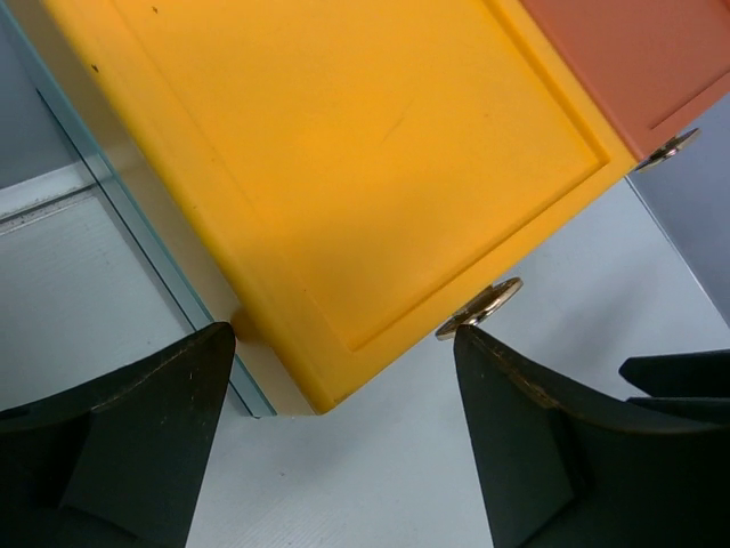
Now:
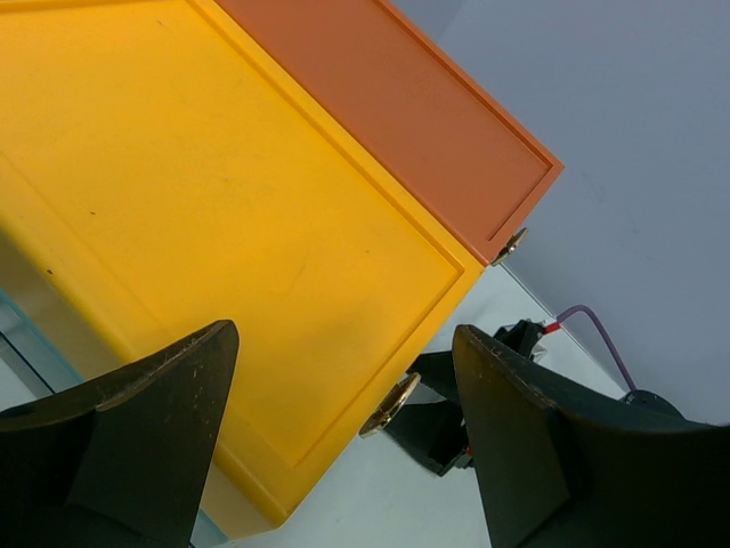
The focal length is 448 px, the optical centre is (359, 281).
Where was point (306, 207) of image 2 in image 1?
[418, 46]
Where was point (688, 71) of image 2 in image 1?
out of view
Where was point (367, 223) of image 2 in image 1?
[493, 80]
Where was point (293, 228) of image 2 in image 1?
[397, 71]
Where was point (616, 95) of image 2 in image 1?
out of view
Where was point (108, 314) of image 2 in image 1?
[161, 134]
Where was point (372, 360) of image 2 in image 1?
[466, 248]
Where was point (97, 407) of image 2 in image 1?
on the gripper
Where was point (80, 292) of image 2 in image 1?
[132, 103]
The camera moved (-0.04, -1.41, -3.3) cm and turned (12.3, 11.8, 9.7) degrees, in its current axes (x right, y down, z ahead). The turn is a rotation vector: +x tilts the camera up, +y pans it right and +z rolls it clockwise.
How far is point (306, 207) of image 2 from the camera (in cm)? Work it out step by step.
Same point in image 1: (418, 46)
Lens distortion: small
With the camera's turn undone = (418, 46) rotated by (-12.3, -11.8, -9.7) degrees = (295, 159)
Shift in y = 159 - 207 = -48 px
Pixels from centre = 159 - 281 = -122 px
Depth = (focal length * move down - pixels from centre * move ahead) / shift = (448 * (-1.41) - (-122) * (-3.3)) / (-48) = (-631.68 - 402.6) / (-48) = -1034.28 / (-48) = 21.5 cm
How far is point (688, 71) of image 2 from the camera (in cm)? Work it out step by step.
Same point in image 1: out of view, so can't triangulate
Depth by eye: about 47.3 cm
